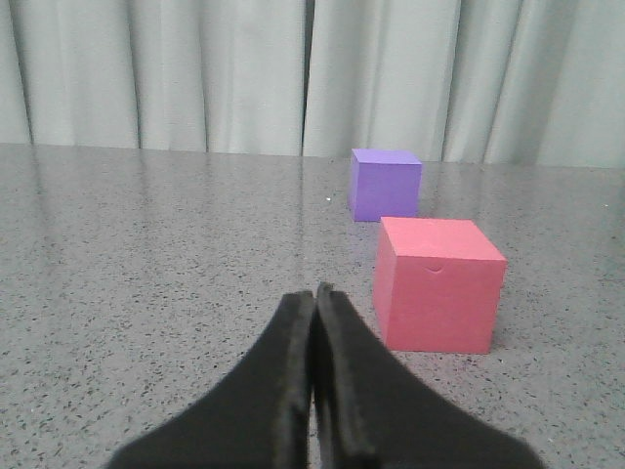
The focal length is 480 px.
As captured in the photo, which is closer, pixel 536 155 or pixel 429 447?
pixel 429 447

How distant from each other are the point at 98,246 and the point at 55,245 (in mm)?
34

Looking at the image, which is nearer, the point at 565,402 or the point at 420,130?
the point at 565,402

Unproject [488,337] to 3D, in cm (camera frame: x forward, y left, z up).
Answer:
(27.3, -9.9, -7.1)

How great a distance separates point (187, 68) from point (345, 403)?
0.665 meters

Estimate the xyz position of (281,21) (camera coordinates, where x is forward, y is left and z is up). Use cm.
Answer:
(65.4, 4.3, 26.0)

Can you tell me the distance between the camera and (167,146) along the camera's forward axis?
71.8 centimetres

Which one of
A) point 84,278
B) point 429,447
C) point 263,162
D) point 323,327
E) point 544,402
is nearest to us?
point 429,447

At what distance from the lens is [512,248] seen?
42.5 cm

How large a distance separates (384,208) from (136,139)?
426 mm

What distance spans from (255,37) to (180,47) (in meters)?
0.103

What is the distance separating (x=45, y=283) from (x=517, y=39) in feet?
2.135

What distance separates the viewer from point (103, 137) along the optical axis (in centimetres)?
70.6

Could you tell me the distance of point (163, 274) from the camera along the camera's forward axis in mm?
350

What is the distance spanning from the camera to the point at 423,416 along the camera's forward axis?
68 millimetres

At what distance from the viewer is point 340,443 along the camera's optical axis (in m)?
0.069

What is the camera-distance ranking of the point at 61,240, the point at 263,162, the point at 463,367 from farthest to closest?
the point at 263,162, the point at 61,240, the point at 463,367

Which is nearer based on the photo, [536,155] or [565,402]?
[565,402]

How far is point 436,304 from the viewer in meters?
0.266

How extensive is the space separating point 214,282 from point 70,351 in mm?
103

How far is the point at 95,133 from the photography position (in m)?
0.703

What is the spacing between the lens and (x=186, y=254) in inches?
15.12

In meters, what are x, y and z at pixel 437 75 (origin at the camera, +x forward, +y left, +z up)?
(0.678, -0.176, 0.193)
